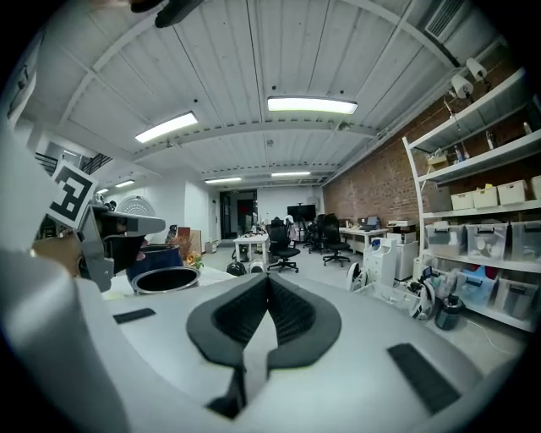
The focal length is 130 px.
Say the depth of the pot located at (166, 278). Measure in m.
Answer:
around 0.39 metres
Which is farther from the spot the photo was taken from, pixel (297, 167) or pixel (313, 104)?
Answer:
pixel (297, 167)
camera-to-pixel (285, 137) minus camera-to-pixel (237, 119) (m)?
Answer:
around 0.63 metres
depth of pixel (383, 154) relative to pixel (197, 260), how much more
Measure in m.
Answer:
around 1.36 metres
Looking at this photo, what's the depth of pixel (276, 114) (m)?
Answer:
around 1.89 metres
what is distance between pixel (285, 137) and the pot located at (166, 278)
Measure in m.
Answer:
around 2.98 metres
